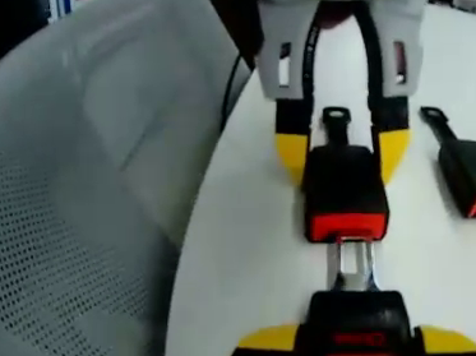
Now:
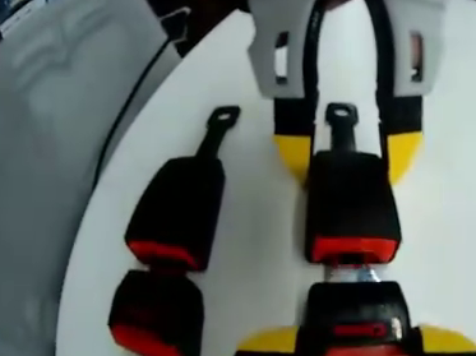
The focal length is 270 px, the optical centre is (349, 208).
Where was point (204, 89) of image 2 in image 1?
hidden
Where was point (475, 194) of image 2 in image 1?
out of view
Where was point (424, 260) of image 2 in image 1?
out of view
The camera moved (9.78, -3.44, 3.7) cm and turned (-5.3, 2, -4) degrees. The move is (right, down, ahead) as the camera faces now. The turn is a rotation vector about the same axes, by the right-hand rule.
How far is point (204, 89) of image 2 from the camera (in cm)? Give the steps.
Same point in image 1: hidden, so can't triangulate
Depth: about 24.2 cm
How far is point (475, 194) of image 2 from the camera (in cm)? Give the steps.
Same point in image 1: out of view, so can't triangulate
Depth: about 20.5 cm
